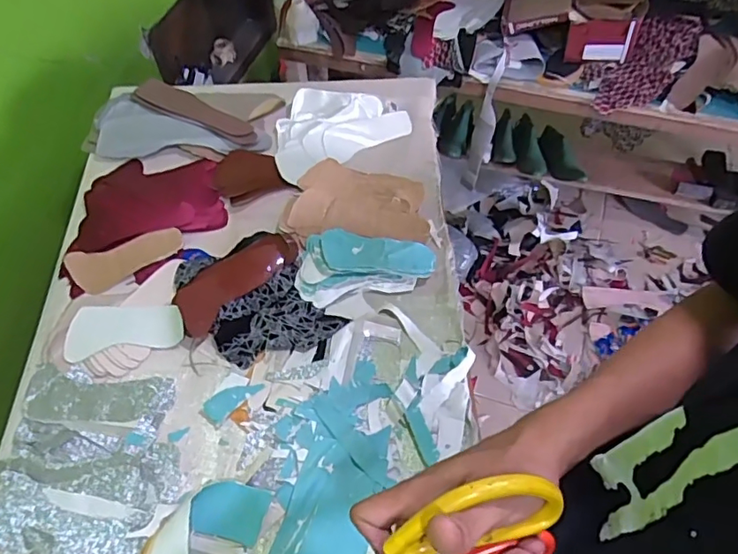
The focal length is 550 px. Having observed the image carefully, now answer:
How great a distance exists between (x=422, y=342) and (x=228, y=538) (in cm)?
34.5

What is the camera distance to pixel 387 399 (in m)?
0.724

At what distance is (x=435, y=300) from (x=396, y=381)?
15.1 centimetres

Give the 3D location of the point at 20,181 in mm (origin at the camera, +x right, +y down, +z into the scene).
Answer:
(-708, -195, 1114)

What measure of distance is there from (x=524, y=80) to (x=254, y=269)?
82.2 centimetres

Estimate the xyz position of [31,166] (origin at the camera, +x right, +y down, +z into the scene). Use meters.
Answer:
(-0.685, -0.225, 1.112)

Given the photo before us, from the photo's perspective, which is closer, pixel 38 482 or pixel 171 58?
pixel 38 482

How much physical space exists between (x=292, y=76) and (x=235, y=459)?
3.533ft

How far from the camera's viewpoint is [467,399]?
0.717 m

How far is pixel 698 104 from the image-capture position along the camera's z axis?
1.205 meters

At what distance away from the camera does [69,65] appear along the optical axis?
1108mm

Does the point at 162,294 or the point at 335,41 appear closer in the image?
the point at 162,294

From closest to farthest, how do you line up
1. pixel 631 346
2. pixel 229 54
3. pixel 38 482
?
pixel 631 346 → pixel 38 482 → pixel 229 54

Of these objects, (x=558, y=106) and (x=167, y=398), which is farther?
(x=558, y=106)

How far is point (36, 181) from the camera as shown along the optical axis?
1134mm

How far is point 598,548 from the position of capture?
32.0 cm

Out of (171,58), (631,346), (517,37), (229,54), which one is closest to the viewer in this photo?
(631,346)

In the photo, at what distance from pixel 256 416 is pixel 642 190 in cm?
137.5

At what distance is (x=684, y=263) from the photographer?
173.3 cm

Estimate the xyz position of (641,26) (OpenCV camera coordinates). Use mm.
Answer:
(600, -553, 1206)

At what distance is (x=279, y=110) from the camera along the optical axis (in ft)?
3.226

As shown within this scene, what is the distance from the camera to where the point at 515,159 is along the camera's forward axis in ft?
5.333

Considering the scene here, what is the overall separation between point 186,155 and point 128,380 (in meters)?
0.402
